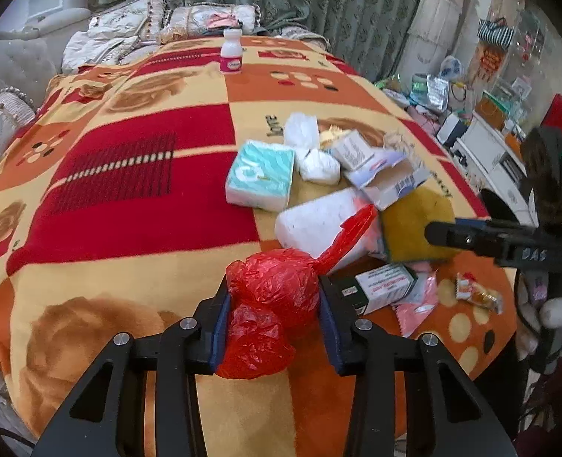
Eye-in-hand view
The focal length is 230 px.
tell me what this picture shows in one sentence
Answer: a black gripper is at a crumpled red item over a table with a colorful patterned cloth, with a pile of assorted packaging beside it, a small white bottle at the far end and another black gripper on the right.
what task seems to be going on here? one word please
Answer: sorting
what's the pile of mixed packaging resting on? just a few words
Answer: a patterned tablecloth
Tell me the distance between the camera and the patterned blanket at pixel column 130, row 170. In mm, please. Reply in plain English.
Answer: Looks like 232 mm.
